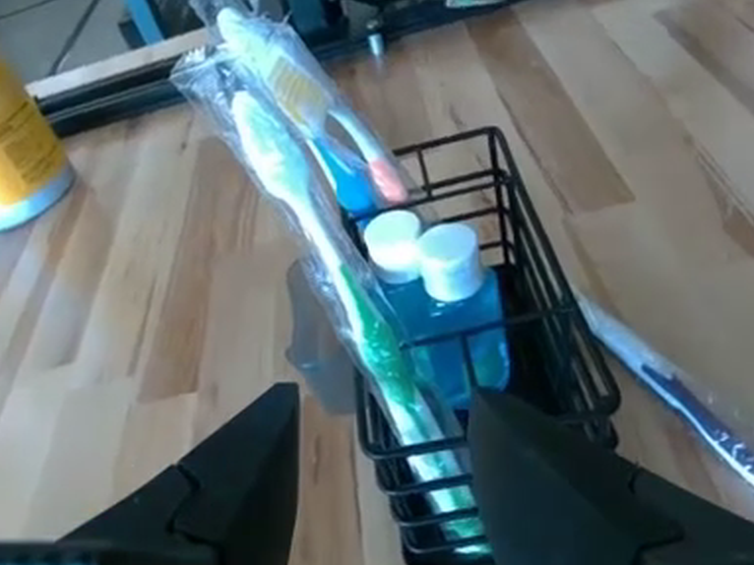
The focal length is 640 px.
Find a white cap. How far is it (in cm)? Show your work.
Location: (453, 274)
Edge pixels: (442, 224), (458, 299)
Size in pixels = √((458 − 442)² + (299 − 224)²) = 77 px
True size ≈ 3.1 cm
Depth = focal length × true size ÷ size in pixels = 640 × 3.1 ÷ 77 = 25.8 cm
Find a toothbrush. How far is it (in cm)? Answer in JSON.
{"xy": [274, 156], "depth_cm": 18.1}
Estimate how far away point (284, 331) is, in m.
0.411
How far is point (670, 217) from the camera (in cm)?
37.3
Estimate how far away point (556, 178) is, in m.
0.426
